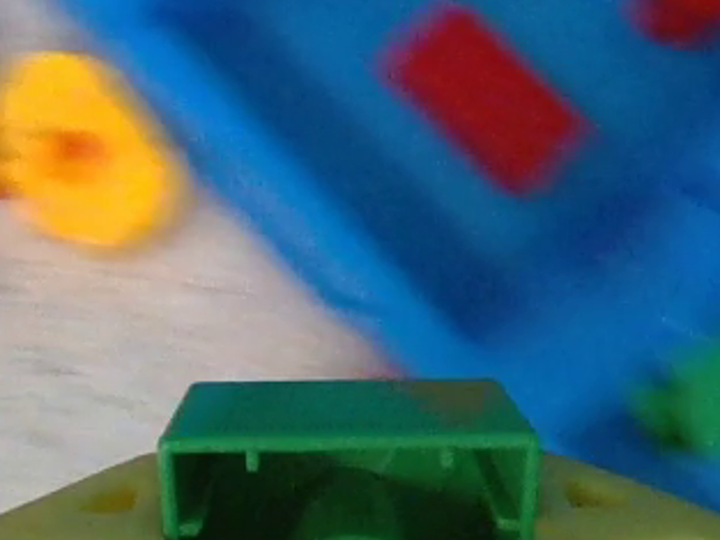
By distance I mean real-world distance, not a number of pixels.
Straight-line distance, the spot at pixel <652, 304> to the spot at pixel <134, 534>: 146 mm.
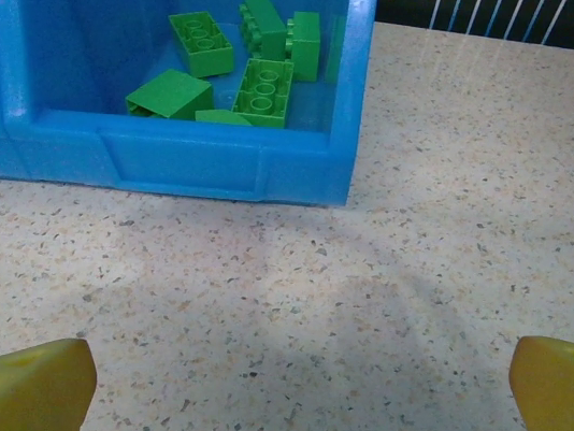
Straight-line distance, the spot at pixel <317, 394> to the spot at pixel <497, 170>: 182 mm.
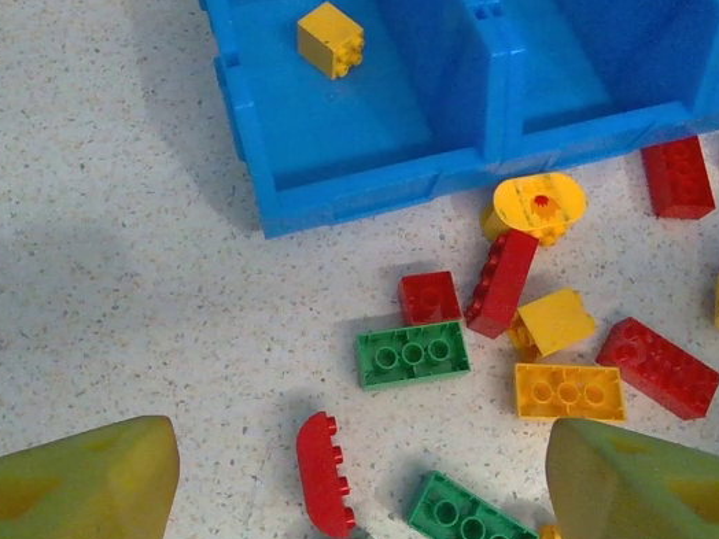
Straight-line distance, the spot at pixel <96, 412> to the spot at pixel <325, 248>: 171 mm.
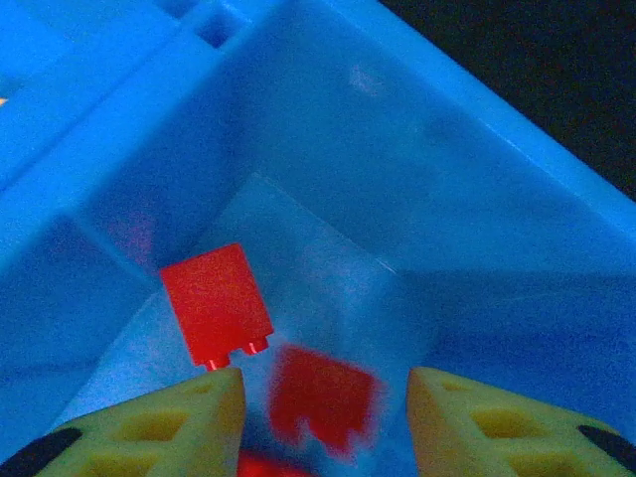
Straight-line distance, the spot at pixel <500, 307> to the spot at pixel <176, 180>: 134 mm.
